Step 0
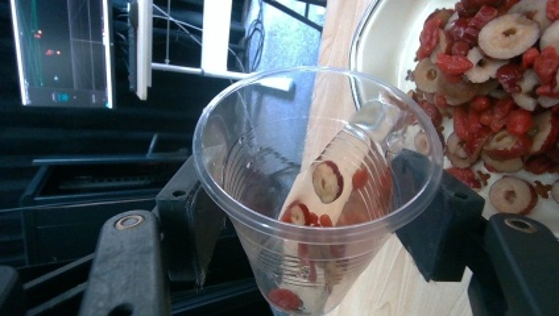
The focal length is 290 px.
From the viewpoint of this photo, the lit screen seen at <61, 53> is one hundred thirty-three centimetres away.
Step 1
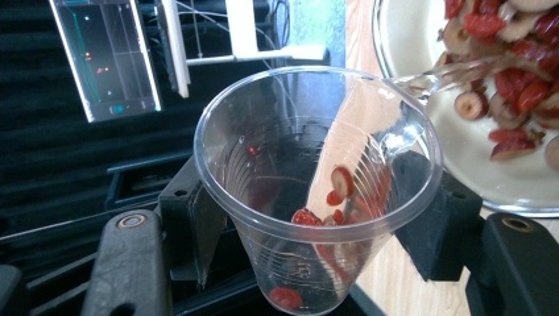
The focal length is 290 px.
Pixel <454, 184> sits eight centimetres from the camera.
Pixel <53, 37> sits one hundred fifty-eight centimetres from the camera.
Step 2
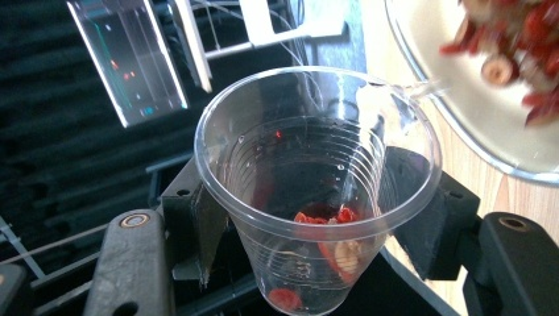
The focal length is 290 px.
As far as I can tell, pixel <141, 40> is one hundred forty-eight centimetres from the camera.
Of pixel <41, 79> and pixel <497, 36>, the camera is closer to pixel <497, 36>.
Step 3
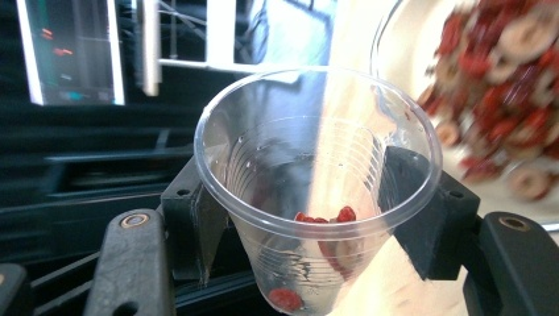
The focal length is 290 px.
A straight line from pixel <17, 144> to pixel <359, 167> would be two hundred ten centimetres long.
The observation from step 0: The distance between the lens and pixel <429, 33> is thirteen centimetres.
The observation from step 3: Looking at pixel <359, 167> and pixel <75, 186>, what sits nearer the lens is pixel <359, 167>.
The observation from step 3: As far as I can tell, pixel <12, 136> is one hundred fifty-seven centimetres from the camera.
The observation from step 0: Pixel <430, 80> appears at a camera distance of fourteen centimetres.
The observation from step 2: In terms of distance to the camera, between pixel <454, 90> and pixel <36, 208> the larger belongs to pixel <36, 208>.
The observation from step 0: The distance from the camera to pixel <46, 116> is one hundred sixty-one centimetres.
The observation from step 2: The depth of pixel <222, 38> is one hundred eighty-two centimetres.
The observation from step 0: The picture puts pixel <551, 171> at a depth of eleven centimetres.
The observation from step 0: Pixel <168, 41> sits one hundred seventy-four centimetres from the camera.
